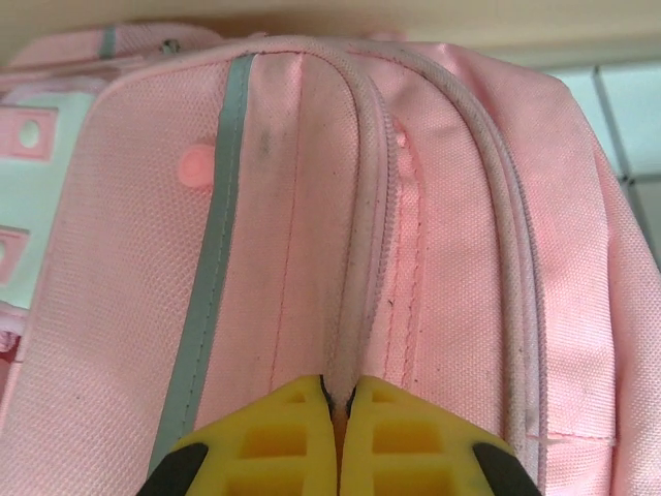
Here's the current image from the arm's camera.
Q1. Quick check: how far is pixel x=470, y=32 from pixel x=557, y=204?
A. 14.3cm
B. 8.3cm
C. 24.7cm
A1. C. 24.7cm

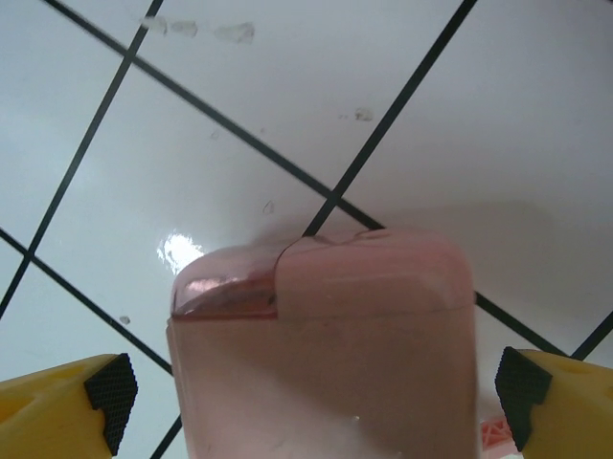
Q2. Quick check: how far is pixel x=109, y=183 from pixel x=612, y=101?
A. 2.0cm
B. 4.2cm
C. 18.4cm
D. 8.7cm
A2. C. 18.4cm

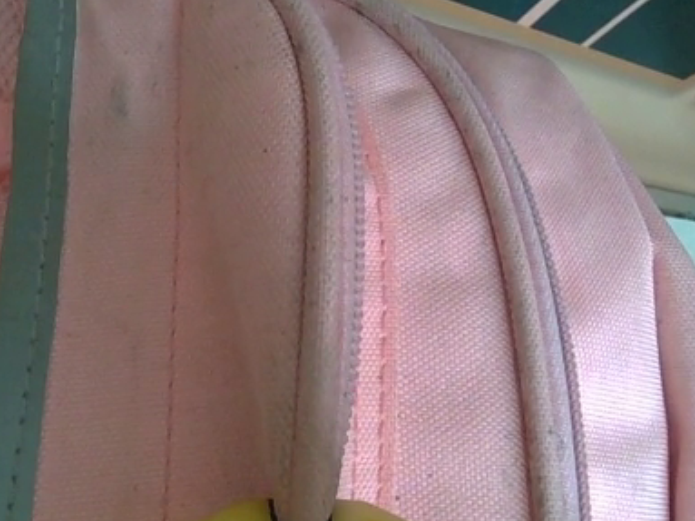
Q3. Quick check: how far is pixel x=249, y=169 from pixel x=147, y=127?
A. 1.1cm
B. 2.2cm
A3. B. 2.2cm

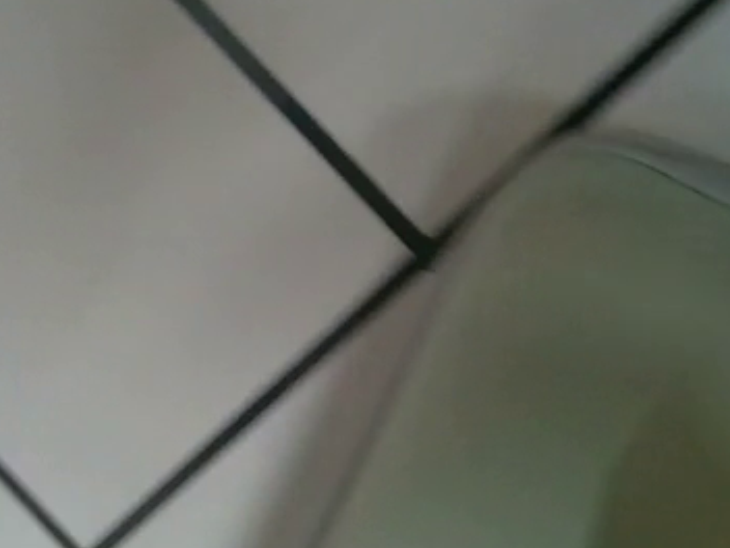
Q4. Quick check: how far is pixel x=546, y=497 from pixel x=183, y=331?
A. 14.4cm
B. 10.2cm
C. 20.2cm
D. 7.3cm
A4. D. 7.3cm

